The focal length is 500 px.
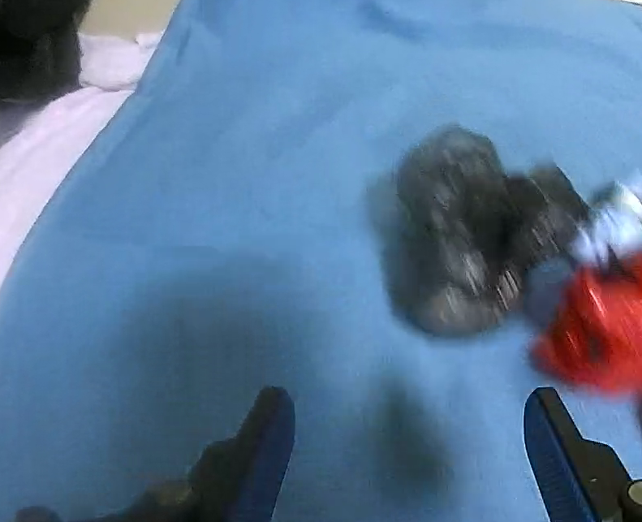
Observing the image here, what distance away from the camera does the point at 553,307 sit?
224 mm

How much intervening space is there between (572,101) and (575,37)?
0.125m

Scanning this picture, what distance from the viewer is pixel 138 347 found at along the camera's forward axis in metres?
0.242

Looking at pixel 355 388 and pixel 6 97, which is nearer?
pixel 355 388

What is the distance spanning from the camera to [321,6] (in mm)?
451

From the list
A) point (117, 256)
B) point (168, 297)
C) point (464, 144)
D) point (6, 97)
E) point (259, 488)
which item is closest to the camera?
point (259, 488)

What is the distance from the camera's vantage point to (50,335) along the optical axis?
25.4 centimetres

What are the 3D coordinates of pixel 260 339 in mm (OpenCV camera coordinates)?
(-30, 37, 237)

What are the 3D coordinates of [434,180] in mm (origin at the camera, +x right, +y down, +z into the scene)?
(49, -36, 213)

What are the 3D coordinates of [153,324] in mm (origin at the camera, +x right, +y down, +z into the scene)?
(-88, 32, 250)

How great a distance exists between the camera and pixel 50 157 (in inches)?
15.40

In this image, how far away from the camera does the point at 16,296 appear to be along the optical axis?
0.276 m

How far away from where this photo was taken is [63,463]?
206 mm

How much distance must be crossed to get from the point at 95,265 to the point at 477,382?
226mm

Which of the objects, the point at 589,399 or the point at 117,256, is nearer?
the point at 589,399

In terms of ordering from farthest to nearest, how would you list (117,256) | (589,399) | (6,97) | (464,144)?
(6,97) > (117,256) > (464,144) > (589,399)

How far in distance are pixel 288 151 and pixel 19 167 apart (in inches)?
10.58

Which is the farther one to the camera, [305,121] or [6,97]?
[6,97]

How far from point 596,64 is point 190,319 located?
0.382 meters

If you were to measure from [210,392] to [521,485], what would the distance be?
0.465 ft

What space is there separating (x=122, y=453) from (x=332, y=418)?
101mm

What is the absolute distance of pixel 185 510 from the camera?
0.245ft

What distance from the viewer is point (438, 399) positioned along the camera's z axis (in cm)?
20.5
